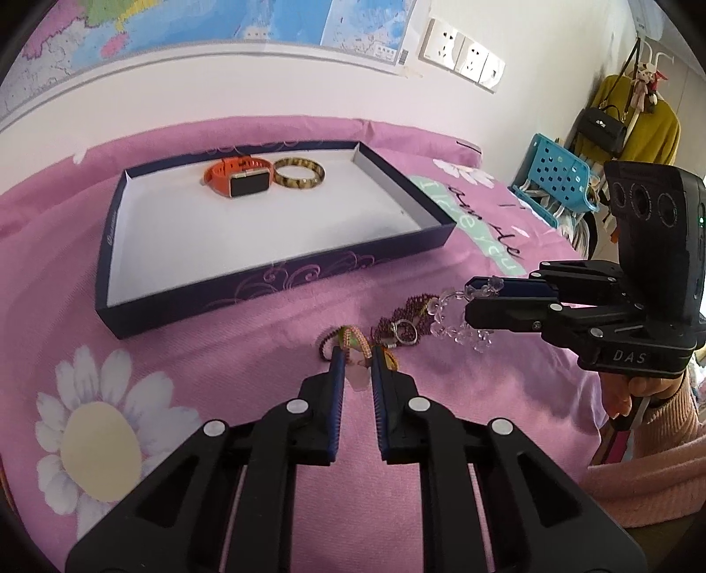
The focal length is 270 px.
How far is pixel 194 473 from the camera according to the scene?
46 mm

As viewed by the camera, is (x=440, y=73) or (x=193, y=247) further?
(x=440, y=73)

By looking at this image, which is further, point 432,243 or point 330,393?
point 432,243

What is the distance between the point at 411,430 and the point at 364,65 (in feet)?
1.460

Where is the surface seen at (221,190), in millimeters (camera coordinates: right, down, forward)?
(-128, -90, 226)

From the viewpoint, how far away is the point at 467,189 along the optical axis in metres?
0.398

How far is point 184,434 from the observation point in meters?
0.103

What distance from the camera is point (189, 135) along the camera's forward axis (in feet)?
0.836

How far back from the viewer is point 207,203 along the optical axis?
0.217m

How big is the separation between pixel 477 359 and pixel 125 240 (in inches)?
11.79

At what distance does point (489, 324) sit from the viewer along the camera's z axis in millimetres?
130

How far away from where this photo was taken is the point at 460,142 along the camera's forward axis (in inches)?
20.21

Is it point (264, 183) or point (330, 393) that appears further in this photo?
point (264, 183)

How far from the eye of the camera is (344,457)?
0.120 metres

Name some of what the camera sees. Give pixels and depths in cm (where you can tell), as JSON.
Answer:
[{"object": "dark blue tray", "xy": [283, 282], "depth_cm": 17.4}, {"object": "blue plastic basket", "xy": [556, 176], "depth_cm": 63.5}, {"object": "orange smartwatch", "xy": [241, 176], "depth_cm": 22.0}, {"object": "pink bedspread", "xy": [265, 388], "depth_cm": 13.5}, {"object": "dark red beaded bracelet", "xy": [411, 315]}, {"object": "clear crystal bead bracelet", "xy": [459, 324]}]

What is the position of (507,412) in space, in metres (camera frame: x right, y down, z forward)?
(0.109, 0.092, 0.158)

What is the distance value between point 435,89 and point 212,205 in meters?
0.443

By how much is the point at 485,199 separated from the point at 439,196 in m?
0.115
